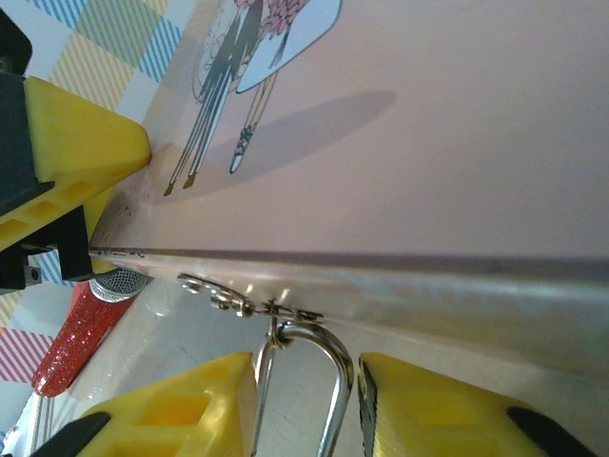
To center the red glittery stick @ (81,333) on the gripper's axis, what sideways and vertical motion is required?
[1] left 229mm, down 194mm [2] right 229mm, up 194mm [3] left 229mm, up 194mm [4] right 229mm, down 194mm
1
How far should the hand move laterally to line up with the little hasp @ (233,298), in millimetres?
Left 16mm
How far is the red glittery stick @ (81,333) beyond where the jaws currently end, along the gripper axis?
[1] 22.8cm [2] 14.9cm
1
